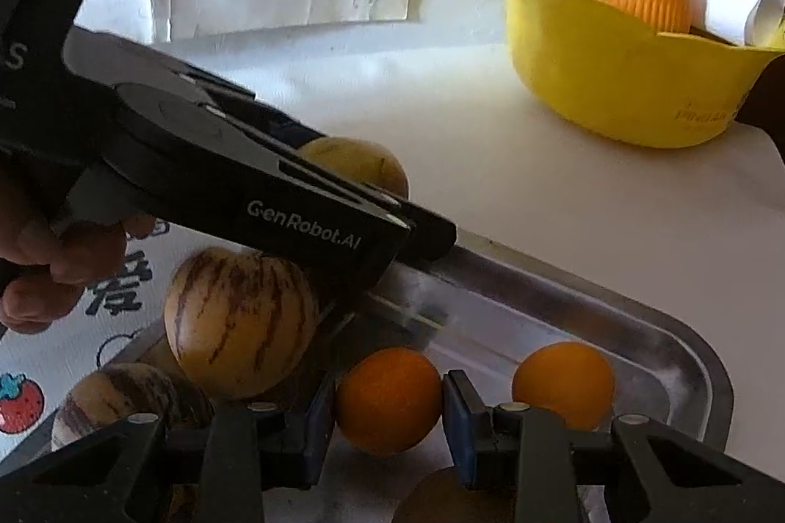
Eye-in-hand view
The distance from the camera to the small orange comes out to 133 mm.
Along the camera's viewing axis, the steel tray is 188 mm out.
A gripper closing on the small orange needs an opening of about 30 mm.
